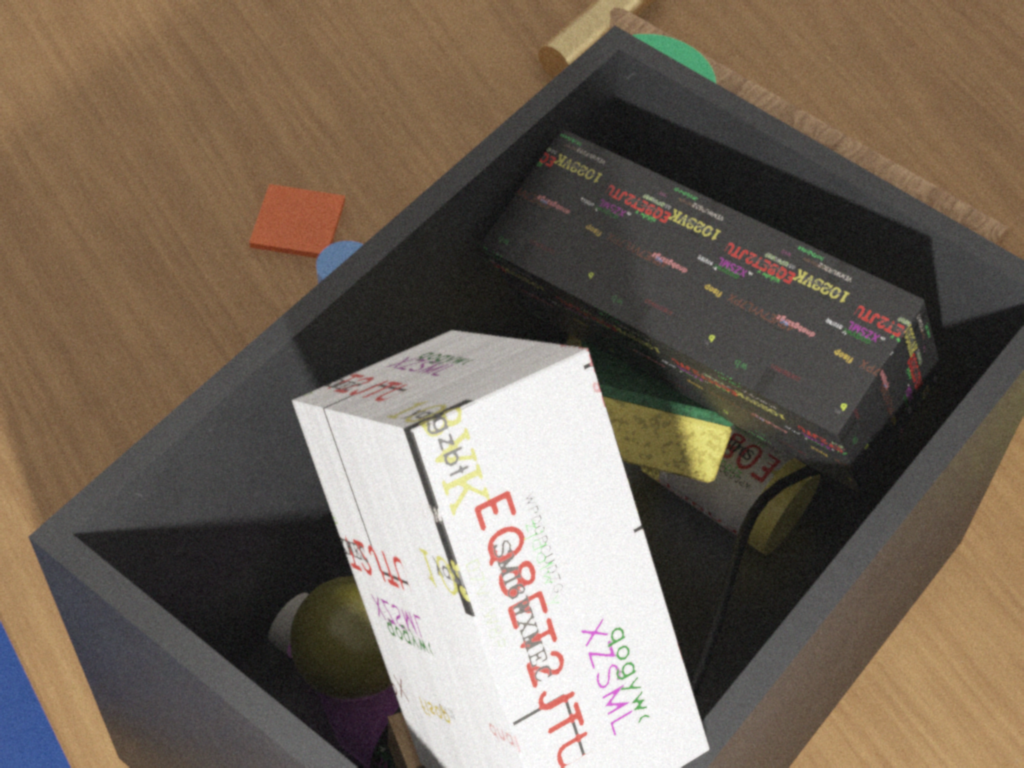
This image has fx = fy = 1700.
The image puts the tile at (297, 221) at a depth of 104 centimeters.
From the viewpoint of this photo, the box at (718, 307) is 75 centimeters away.
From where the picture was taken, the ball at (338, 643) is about 75 centimeters away.
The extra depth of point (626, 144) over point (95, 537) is 19 centimeters.
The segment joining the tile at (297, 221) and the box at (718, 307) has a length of 37 centimeters.
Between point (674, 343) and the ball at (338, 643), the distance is 20 centimeters.
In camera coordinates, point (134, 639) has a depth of 66 centimeters.
